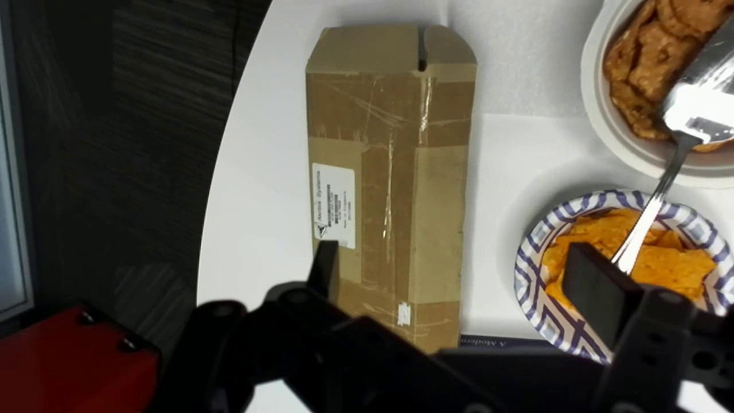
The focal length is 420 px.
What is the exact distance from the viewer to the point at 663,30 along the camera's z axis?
280 millimetres

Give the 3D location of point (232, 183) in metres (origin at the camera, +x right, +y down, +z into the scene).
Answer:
(-0.169, -0.030, 0.515)

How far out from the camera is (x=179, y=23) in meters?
1.530

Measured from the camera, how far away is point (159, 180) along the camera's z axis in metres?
1.800

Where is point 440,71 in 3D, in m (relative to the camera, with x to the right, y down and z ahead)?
(0.052, -0.101, 0.310)

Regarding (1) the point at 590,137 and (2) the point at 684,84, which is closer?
(2) the point at 684,84

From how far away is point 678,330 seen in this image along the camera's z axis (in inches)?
3.69

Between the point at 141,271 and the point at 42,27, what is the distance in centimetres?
115.5

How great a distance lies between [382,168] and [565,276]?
0.697ft

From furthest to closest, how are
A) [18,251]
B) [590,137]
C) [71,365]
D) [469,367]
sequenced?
[18,251], [71,365], [590,137], [469,367]

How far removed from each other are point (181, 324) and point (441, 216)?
199.8cm

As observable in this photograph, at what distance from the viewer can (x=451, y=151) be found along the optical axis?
1.090 ft

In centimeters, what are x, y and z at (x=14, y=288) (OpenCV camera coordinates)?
(-196.6, 44.5, 232.4)

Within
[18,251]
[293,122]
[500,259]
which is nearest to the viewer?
[500,259]

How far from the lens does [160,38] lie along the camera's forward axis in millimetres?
1587

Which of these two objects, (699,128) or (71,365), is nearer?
(699,128)

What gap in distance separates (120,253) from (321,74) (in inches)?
82.41

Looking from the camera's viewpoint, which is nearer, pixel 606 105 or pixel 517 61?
pixel 606 105

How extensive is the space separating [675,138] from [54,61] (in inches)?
91.88

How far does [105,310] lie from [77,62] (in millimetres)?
1264

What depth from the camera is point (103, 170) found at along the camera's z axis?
1.939m

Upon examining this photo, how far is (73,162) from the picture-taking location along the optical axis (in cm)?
201.7

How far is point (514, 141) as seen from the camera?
366mm
